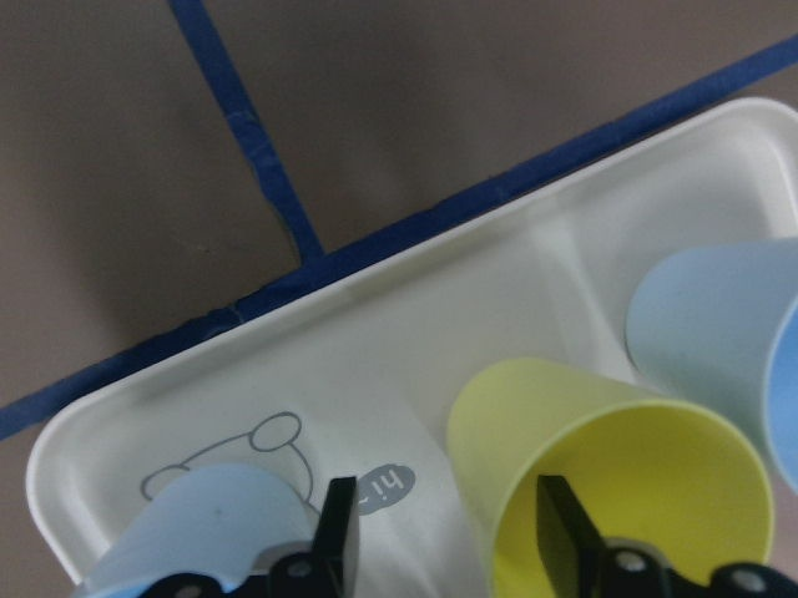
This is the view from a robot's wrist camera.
Prompt: Approach-axis distance from fingertips to the IKEA cup located at (663, 474), please. Measure in centimetres. Digits only.
Response: 1.5

Prompt: For the IKEA cup located at (663, 474), give the up-or-down offset from the gripper's boresight in the wrist image. Measure in centimetres.
Response: up: 0.4

Prompt: Is the IKEA cup located at (663, 474) left or right of the gripper, and by how much? Measure in centimetres.
Response: right: 6.7

